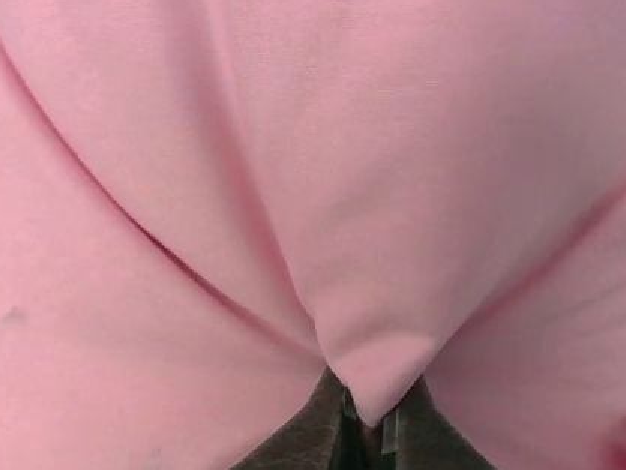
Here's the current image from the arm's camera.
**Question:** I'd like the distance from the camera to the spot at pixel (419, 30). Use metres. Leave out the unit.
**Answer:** 0.115

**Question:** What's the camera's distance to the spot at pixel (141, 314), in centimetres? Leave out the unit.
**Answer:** 16.1

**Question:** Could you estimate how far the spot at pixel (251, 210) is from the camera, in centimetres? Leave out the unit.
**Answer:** 14.2

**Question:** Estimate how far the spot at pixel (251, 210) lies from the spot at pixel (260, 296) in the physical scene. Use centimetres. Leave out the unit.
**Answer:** 2.0

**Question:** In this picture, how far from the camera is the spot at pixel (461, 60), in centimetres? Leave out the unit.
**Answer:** 11.5

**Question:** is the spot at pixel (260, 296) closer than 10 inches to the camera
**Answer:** Yes.

